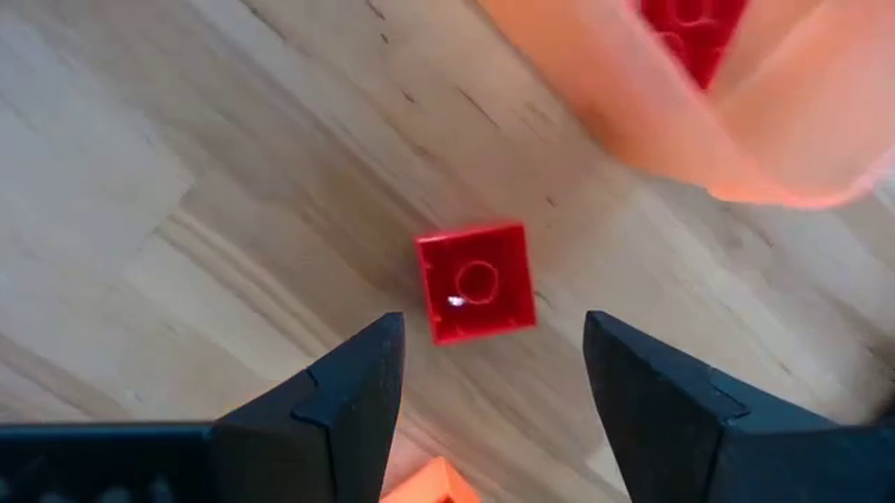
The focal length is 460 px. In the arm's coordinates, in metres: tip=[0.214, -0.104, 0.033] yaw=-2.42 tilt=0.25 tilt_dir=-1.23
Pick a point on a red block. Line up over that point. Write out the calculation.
Red block: pixel (473, 259)
Where the gripper would land: (482, 302)
Offset right in the picture ~ -0.003 m
Offset up in the picture ~ 0.013 m
Picture right, in the arm's axes = (cos(yaw), sin(yaw)) = (cos(-2.42), sin(-2.42)) = (-0.751, -0.661)
Picture up, in the arm's axes = (-sin(yaw), cos(yaw)) = (0.661, -0.751)
Move = offset right * picture right + offset up * picture up = -0.003 * (-0.751, -0.661) + 0.013 * (0.661, -0.751) = (0.011, -0.008) m
Goal = tip + move = (0.214, -0.104) + (0.011, -0.008) = (0.225, -0.112) m
Length of the move = sqrt(0.011**2 + (-0.008)**2) = 0.014 m
Lined up to begin with (within 0.02 m)? 0.014 < 0.02, so yes
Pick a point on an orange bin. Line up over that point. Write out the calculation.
Orange bin: pixel (781, 139)
Where the gripper would land: (482, 302)
Offset right in the picture ~ 0.114 m
Offset up in the picture ~ 0.053 m
Picture right, in the arm's axes = (cos(yaw), sin(yaw)) = (cos(-2.42), sin(-2.42)) = (-0.751, -0.661)
Picture up, in the arm's axes = (-sin(yaw), cos(yaw)) = (0.661, -0.751)
Move = offset right * picture right + offset up * picture up = 0.114 * (-0.751, -0.661) + 0.053 * (0.661, -0.751) = (-0.051, -0.115) m
Goal = tip + move = (0.214, -0.104) + (-0.051, -0.115) = (0.163, -0.219) m
Length of the move = sqrt((-0.051)**2 + (-0.115)**2) = 0.126 m
Lined up to begin with (within 0.02 m)? 0.126 >= 0.02, so no
